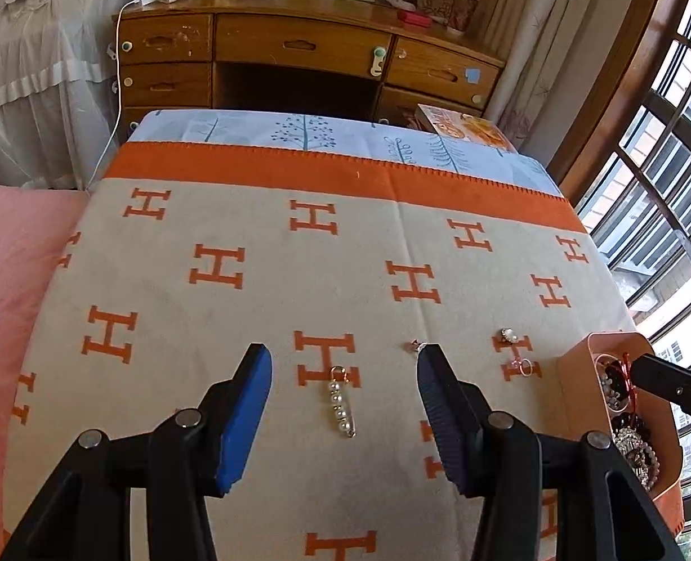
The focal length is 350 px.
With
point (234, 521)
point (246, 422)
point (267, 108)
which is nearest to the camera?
point (246, 422)

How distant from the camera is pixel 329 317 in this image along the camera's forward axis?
276mm

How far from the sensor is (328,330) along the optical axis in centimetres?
26.9

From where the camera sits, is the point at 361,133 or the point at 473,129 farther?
the point at 473,129

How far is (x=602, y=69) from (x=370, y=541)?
1041mm

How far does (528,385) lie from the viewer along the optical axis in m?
0.270

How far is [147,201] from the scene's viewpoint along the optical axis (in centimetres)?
31.0

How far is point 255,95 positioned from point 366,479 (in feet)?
3.522

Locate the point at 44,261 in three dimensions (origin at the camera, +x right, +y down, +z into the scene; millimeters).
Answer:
(-446, -22, 368)

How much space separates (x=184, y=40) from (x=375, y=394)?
3.342 ft

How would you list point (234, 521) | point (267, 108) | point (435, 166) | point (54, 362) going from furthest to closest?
point (267, 108)
point (435, 166)
point (54, 362)
point (234, 521)

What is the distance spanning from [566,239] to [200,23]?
100.4cm

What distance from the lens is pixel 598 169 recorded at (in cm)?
74.2

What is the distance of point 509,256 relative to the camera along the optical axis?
36.3 centimetres

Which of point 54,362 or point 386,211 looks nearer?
point 54,362

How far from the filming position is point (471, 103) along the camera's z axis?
0.919 meters

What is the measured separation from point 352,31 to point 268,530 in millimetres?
1013

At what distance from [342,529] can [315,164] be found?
36.5cm

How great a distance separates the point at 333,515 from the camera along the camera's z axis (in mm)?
188

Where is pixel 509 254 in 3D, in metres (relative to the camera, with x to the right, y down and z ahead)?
(0.189, -0.029, 0.367)

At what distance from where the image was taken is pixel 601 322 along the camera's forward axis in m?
0.334

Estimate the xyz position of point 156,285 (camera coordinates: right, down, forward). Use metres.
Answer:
(-0.158, 0.006, 0.259)

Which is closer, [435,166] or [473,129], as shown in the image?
[435,166]
